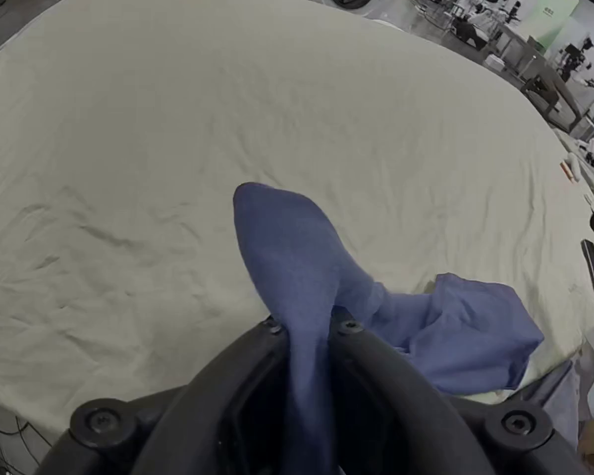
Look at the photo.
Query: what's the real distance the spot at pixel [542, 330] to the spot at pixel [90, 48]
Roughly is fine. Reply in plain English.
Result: My estimate is 97 cm.
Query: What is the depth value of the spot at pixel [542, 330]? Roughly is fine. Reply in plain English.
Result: It's about 35 cm away.
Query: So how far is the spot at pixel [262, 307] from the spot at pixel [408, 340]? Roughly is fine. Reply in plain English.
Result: My estimate is 14 cm.
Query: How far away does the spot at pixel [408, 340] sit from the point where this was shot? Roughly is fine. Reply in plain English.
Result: 20 cm, roughly.
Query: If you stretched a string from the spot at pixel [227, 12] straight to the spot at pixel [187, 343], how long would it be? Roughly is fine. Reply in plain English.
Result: Approximately 73 cm.
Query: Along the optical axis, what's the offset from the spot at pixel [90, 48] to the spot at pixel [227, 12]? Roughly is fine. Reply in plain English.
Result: Around 18 cm deeper.
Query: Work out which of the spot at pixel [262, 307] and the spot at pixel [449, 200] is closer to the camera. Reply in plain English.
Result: The spot at pixel [262, 307], by the look of it.
